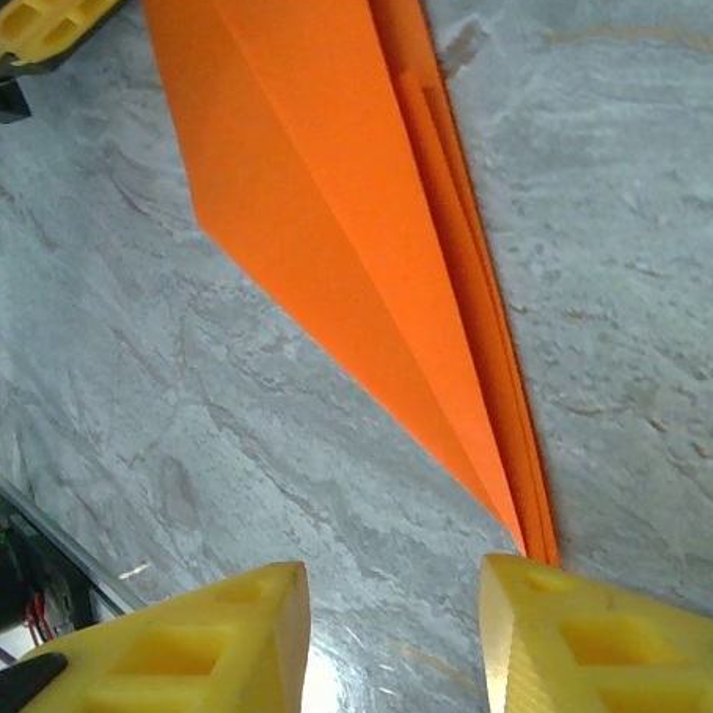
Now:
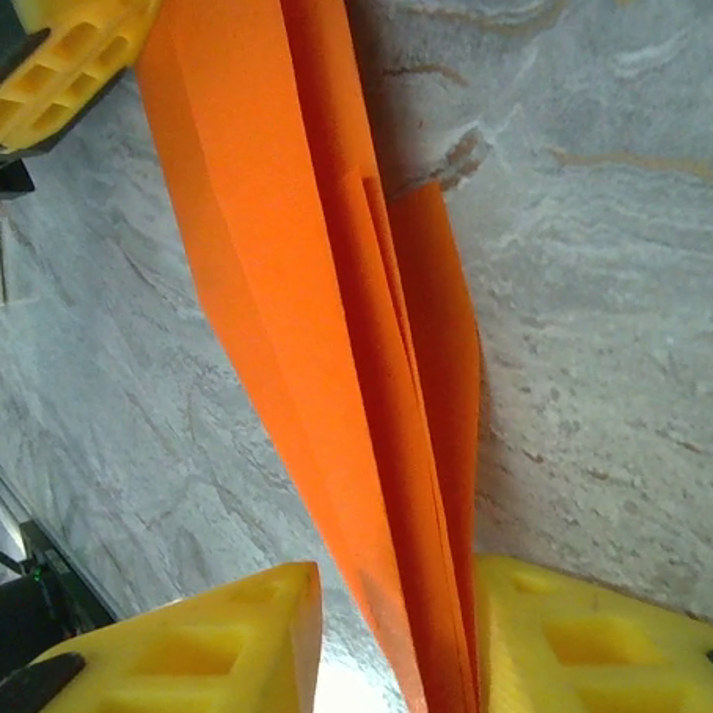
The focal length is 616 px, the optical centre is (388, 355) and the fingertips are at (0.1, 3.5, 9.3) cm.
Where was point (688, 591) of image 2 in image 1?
[650, 401]
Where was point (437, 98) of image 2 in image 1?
out of view
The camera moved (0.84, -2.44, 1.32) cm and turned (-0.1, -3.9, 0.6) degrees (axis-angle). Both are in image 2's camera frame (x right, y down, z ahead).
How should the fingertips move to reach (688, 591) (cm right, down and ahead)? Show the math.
Match in image 1: (650, 401)
Lens distortion: small
Without the rotation = (650, 401) rotated by (0.1, 3.9, -0.6) degrees = (702, 398)
Disparity in y = 398 - 591 = -193 px
Pixels from centre = 398 - 355 = 43 px
Depth = (focal length · move down - pixels from centre · move ahead) / disparity = (616 · (-2.44) - 43 · 1.32) / (-193) = (-1503.04 - 56.76) / (-193) = -1559.8 / (-193) = 8.1 cm
Right of the camera = (x - centre x) · depth / focal length = (688 - 388) · 8.1 / 616 = 3.9 cm
Down from the camera = (y - centre y) · depth / focal length = (591 - 355) · 8.1 / 616 = 3.1 cm
From the fingertips = (right, down, depth) - fingertips = (3.9, 3.1, 8.1) - (0.1, 3.5, 9.3) = (3.8, -0.4, -1.2) cm
Would the fingertips close on that exact spot? maybe
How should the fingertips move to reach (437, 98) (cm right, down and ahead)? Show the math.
Match in image 1: out of view, so can't triangulate
Depth ≈ 9.4 cm
Right of the camera = (x - centre x) · depth / focal length = (437 - 388) · 9.4 / 616 = 0.7 cm
Down from the camera = (y - centre y) · depth / focal length = (98 - 355) · 9.4 / 616 = -3.9 cm
From the fingertips = (right, down, depth) - fingertips = (0.7, -3.9, 9.4) - (0.1, 3.5, 9.3) = (0.6, -7.4, 0.1) cm
Would the fingertips close on that exact spot? no
